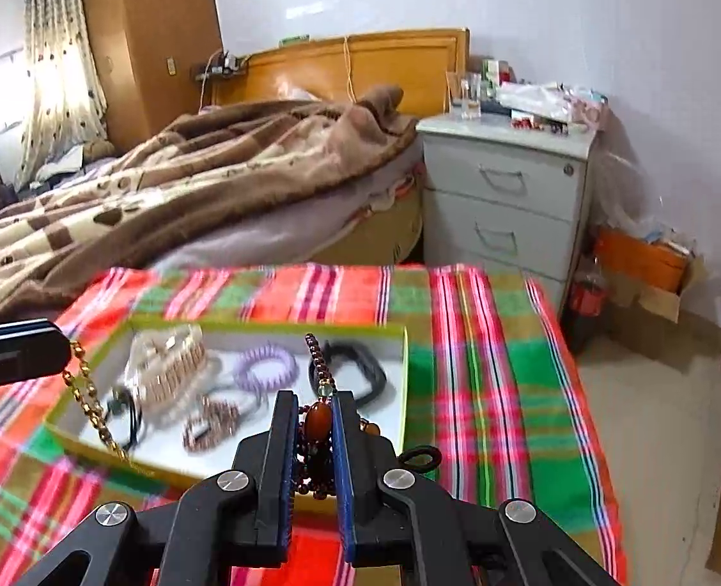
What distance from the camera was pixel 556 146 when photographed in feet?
2.287

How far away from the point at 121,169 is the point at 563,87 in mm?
1471

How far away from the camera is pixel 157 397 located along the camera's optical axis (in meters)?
0.278

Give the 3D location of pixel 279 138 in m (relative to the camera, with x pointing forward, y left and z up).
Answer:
(1.102, 0.233, 0.464)

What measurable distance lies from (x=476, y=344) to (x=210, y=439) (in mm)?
232

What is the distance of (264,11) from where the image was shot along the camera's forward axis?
5.073ft

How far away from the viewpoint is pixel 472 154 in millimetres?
819

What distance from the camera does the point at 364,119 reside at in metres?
0.898

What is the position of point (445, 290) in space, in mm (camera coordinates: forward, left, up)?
(408, -89, 3)

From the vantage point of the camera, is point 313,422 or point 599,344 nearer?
point 313,422

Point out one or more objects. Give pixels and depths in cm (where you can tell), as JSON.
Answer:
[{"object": "small black ring", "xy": [419, 456]}, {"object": "tray", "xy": [160, 468], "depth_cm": 20.7}, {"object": "bead necklace", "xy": [317, 426]}]

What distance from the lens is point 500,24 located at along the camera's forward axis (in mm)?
998

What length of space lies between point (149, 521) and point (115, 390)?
278 millimetres

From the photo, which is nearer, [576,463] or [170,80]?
[576,463]

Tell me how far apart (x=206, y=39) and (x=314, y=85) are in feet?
2.918

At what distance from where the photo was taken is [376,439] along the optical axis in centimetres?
9.7

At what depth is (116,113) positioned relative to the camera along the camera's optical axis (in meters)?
1.887

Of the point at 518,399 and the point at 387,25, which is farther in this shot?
the point at 387,25
